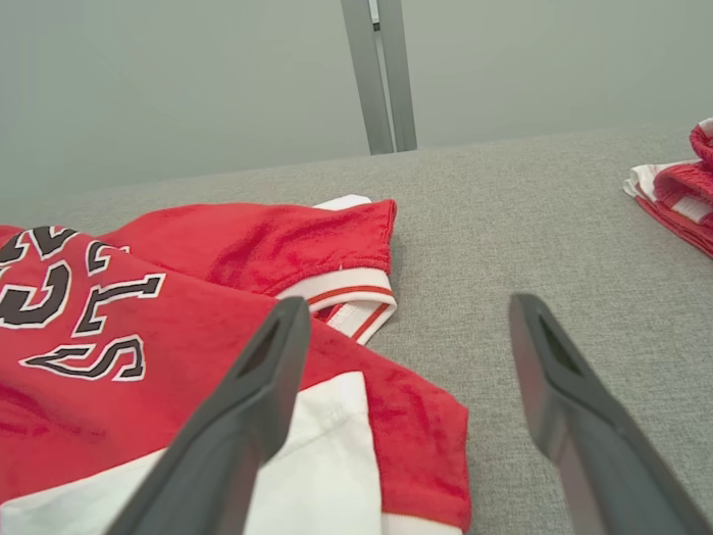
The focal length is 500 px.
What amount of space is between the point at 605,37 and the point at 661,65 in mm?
94

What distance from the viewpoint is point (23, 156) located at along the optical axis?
2.814 feet

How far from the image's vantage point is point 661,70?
67.8 cm

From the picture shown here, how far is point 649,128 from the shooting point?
0.42 metres

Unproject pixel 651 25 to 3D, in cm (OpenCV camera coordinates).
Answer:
(39.7, -32.7, 64.7)

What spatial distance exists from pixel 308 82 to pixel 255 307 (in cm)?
59.8

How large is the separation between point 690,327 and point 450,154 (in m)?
0.27

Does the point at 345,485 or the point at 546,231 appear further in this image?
the point at 546,231

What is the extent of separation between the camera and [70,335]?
0.894 ft

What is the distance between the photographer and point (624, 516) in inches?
2.48

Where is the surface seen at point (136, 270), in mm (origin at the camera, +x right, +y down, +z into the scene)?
(-109, 1, 258)

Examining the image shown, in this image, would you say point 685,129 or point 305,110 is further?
point 305,110

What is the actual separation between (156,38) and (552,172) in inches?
24.14

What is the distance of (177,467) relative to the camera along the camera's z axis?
7.0cm

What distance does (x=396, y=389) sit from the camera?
19.2 centimetres

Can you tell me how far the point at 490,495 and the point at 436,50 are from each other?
0.65 m

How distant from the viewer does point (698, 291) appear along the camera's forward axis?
0.25m

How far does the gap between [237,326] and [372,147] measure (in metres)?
0.62

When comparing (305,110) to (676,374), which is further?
(305,110)

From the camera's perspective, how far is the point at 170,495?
0.219 ft

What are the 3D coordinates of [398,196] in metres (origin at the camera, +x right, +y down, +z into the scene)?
(0.032, -0.054, 0.383)

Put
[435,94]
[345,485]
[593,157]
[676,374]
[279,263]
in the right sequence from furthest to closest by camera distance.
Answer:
[435,94]
[593,157]
[279,263]
[676,374]
[345,485]

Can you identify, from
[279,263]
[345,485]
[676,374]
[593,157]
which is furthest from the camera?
[593,157]
